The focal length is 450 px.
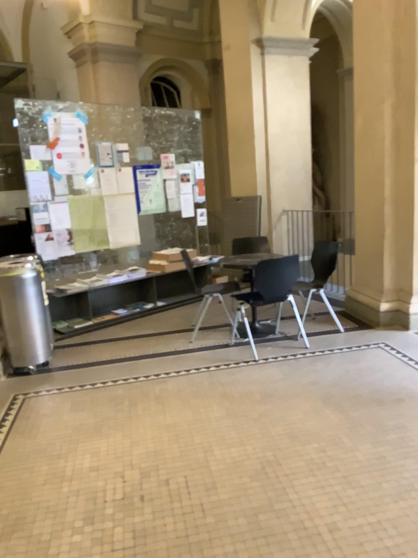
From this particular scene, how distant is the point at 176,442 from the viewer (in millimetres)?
2562

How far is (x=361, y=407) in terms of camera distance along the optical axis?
9.18ft

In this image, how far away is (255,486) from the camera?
215cm

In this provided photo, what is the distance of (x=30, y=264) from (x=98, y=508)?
7.34 feet

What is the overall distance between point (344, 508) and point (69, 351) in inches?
114

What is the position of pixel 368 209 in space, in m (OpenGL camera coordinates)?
(1.50, 0.65, -4.32)

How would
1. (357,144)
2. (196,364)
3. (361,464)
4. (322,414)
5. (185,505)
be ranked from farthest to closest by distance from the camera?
(357,144), (196,364), (322,414), (361,464), (185,505)

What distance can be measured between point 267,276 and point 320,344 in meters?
0.80

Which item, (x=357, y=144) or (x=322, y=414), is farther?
(x=357, y=144)

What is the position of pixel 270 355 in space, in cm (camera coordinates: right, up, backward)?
(50, -65, -378)

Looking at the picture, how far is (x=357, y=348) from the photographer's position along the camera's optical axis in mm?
3781

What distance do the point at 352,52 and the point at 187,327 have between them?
3135 millimetres

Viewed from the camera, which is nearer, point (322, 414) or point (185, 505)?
point (185, 505)

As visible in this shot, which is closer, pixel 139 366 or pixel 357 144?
pixel 139 366

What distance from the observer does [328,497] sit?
204 centimetres

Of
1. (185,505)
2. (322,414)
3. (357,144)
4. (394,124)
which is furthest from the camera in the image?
(357,144)

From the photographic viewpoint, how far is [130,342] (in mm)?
4332

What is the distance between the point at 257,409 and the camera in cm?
288

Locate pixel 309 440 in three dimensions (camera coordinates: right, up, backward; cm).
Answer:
(54, -89, -249)

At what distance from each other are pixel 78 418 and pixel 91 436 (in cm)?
27

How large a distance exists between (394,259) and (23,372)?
3.40 metres

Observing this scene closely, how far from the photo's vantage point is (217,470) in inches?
89.8

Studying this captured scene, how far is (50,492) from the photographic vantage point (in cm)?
221
